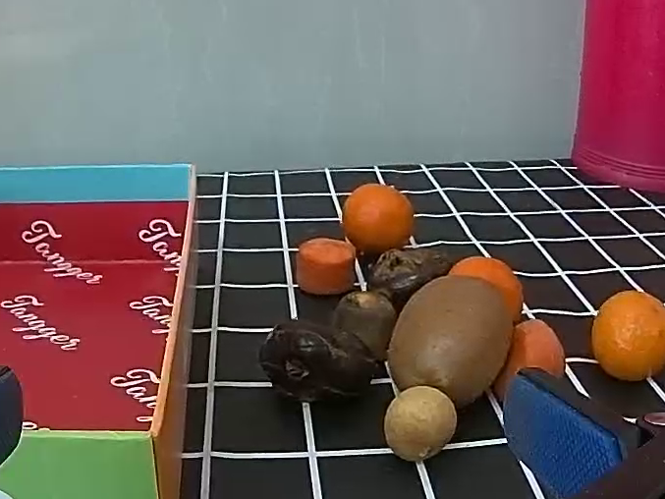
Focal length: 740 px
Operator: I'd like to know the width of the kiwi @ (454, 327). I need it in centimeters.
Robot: The real width of the kiwi @ (454, 327) is roughly 5 cm.
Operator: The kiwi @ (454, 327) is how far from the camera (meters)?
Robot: The kiwi @ (454, 327) has a depth from the camera of 0.27 m.
